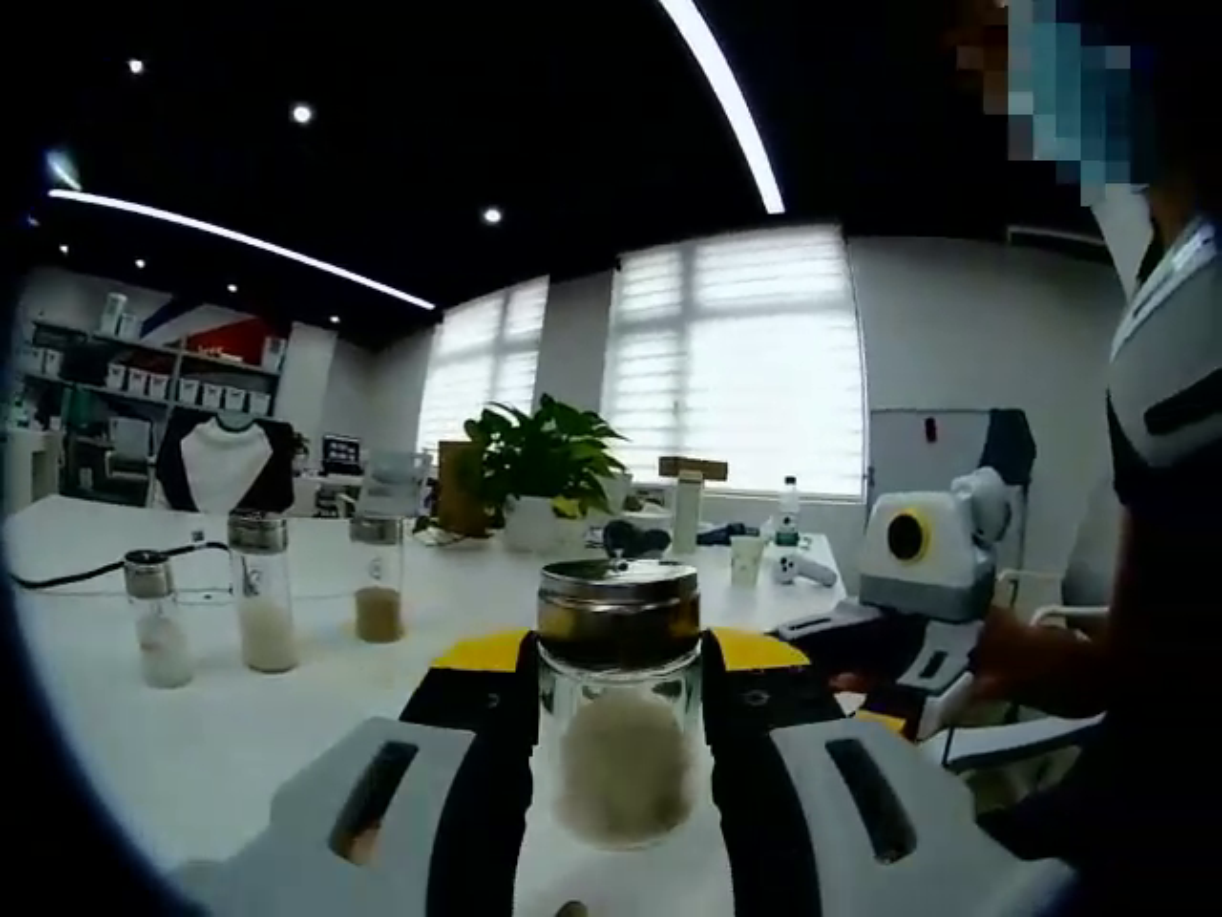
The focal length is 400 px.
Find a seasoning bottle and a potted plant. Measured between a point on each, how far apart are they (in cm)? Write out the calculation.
Seasoning bottle: pixel (375, 535), depth ≈ 31.0 cm
Potted plant: pixel (545, 459), depth ≈ 86.0 cm
Difference in the image plane ≈ 8.5 cm
Depth difference = 86.0 − 31.0 = 55.0 cm
Straight-line distance = √(difference in the image plane² + depth difference²) = √(8.5² + 55.0²) = 55.7 cm
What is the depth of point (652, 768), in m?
0.084
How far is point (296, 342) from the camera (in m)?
3.480
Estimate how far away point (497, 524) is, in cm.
109.2
